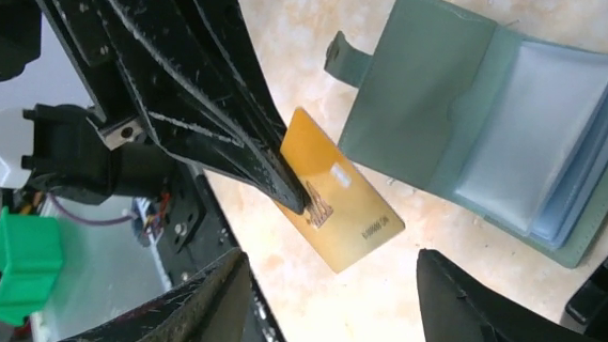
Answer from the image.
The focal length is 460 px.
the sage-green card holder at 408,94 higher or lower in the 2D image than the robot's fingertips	higher
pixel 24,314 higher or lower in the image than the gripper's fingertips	lower
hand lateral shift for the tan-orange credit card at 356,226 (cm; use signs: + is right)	0.7
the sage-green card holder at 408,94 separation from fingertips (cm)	14.8
